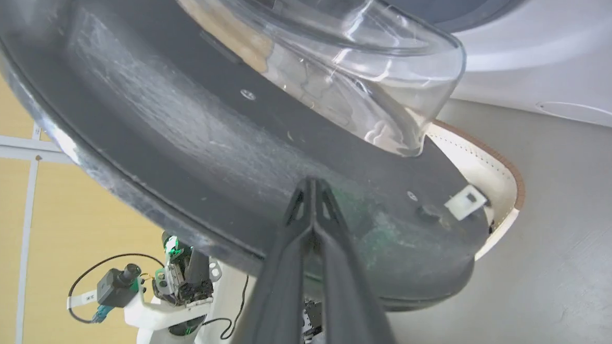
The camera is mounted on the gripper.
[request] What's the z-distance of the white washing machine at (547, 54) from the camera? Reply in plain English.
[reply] From the viewpoint of this photo, the white washing machine at (547, 54) is 28.2 cm away.
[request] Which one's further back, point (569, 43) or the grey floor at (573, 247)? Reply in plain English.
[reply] Between the grey floor at (573, 247) and point (569, 43), the one that lies farther from the camera is the grey floor at (573, 247).
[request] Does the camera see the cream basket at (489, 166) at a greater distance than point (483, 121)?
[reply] No
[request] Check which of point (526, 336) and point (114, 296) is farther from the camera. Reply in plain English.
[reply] Between point (526, 336) and point (114, 296), the object deeper in the scene is point (526, 336).
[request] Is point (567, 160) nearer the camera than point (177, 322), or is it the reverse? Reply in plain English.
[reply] The nearer to the camera, of point (567, 160) and point (177, 322), is point (177, 322).
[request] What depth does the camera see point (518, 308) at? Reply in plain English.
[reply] In this image, the depth of point (518, 308) is roughly 49.2 cm.
